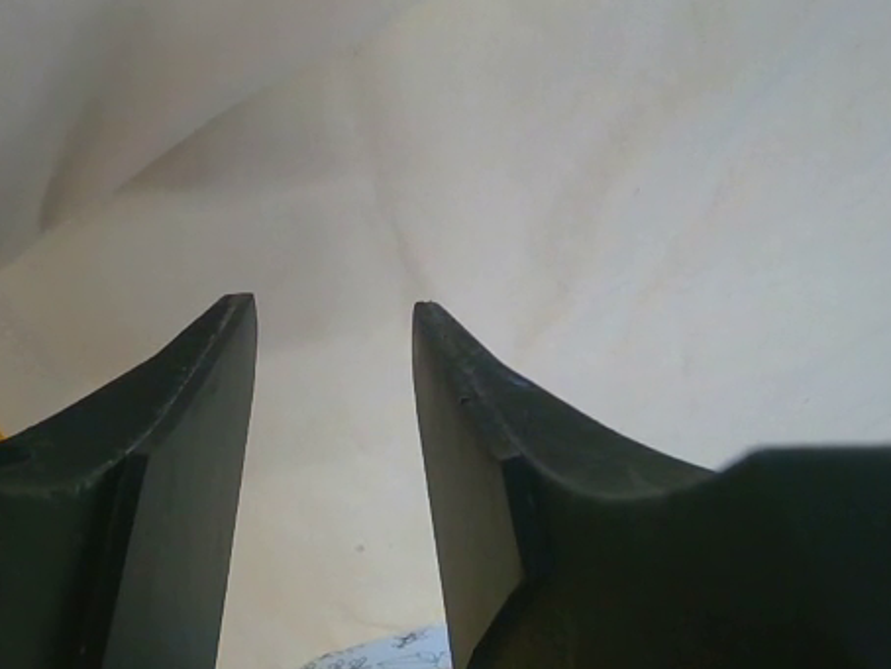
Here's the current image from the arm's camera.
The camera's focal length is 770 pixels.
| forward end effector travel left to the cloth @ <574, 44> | 54 mm |
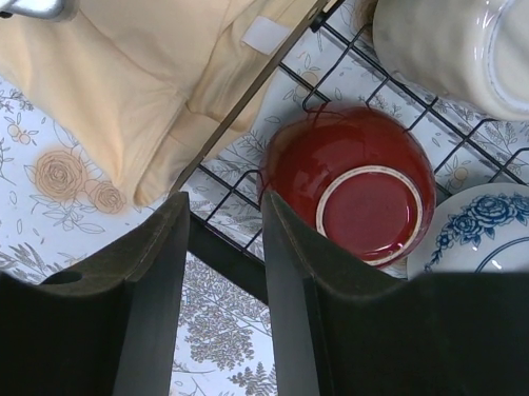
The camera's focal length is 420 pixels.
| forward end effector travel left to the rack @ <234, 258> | 46 mm |
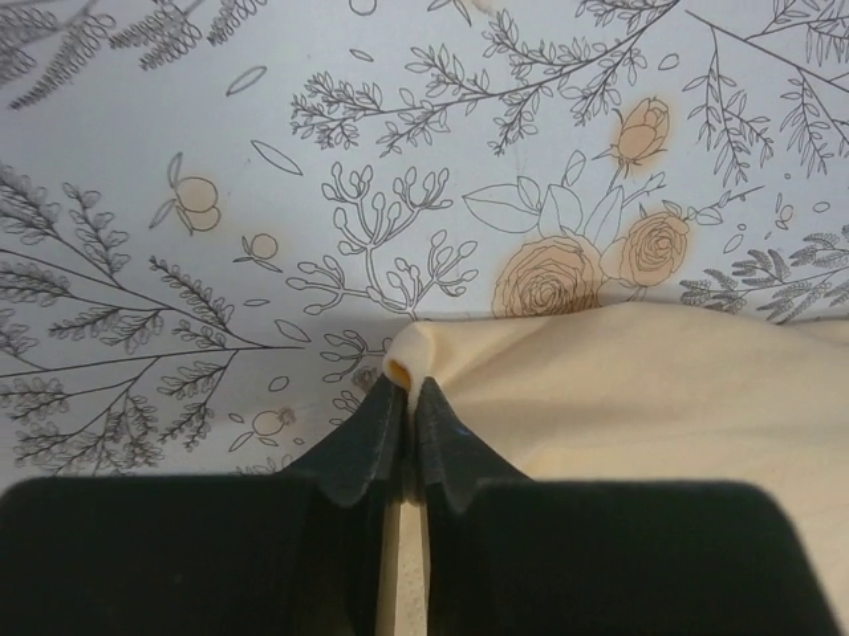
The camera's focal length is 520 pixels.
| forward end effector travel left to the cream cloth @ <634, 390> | 19 mm |
